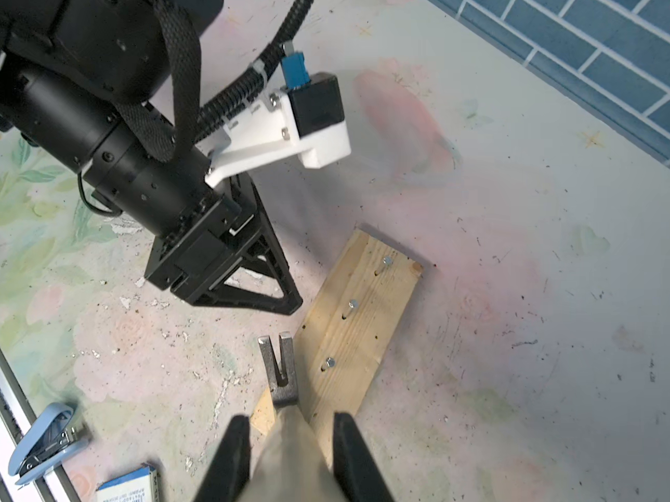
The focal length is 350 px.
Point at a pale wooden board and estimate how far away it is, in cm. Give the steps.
Position in the image: (352, 338)
Edges: (302, 326), (380, 363)
Size in pixels = √((380 - 302)² + (363 - 326)²) = 86 px
Actual size ≈ 7.8 cm
Distance = focal length × actual size / size in pixels = 350 × 7.8 / 86 = 31.7 cm
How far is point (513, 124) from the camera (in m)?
0.460
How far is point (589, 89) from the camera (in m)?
0.481
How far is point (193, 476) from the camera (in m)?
0.324
